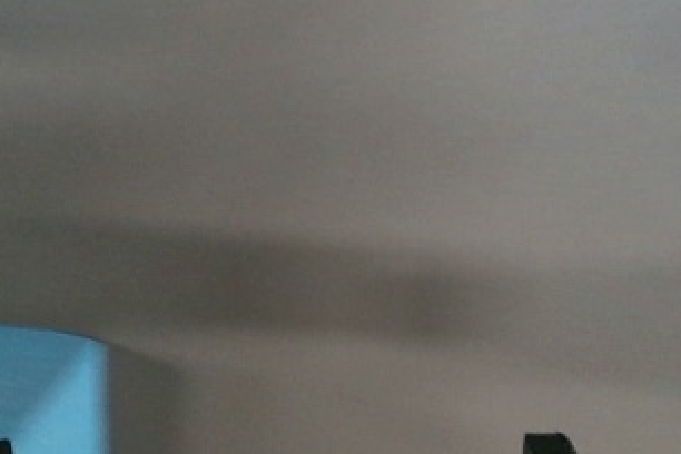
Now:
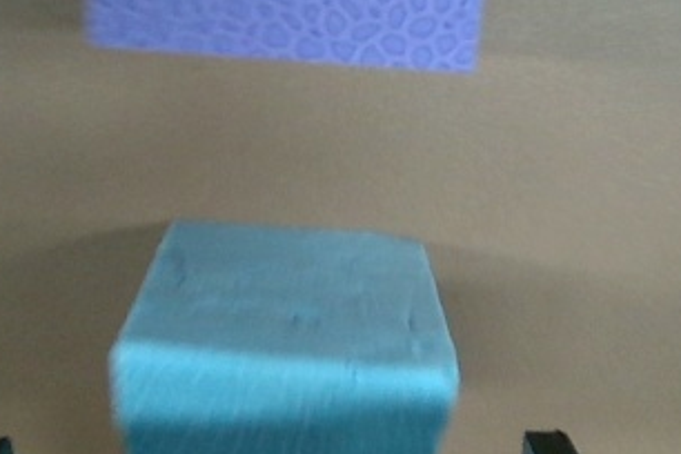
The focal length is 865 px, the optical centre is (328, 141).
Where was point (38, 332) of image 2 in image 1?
out of view
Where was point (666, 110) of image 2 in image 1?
out of view
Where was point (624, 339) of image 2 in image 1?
out of view
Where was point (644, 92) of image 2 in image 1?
out of view
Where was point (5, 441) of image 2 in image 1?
on the gripper
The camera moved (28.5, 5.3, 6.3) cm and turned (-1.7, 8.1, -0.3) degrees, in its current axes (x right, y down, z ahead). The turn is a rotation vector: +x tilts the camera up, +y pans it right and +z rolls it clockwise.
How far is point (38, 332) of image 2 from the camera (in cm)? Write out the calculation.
Match in image 1: out of view, so can't triangulate
Estimated depth ≈ 20.4 cm
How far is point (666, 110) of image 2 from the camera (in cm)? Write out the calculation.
Match in image 1: out of view, so can't triangulate
Estimated depth ≈ 18.9 cm
